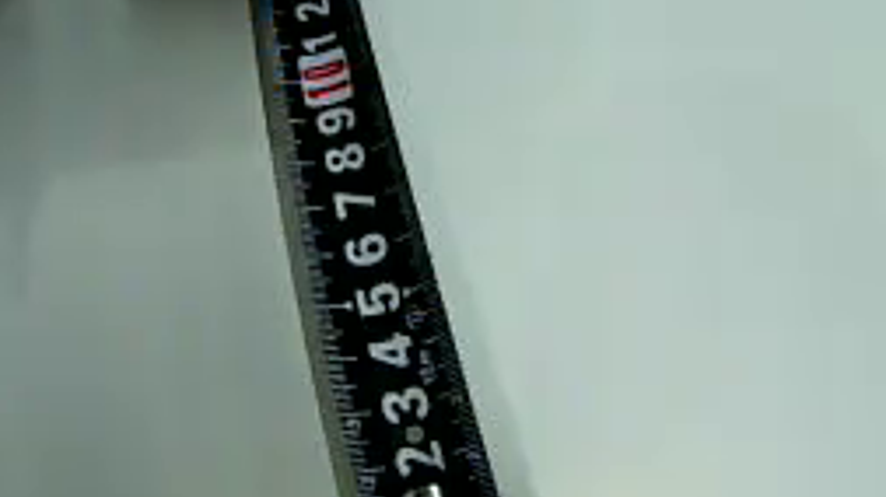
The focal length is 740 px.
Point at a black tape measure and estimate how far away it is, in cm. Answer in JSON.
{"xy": [383, 351], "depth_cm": 11.9}
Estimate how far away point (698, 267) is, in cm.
14.6
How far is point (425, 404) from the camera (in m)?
0.114
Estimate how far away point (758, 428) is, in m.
0.131
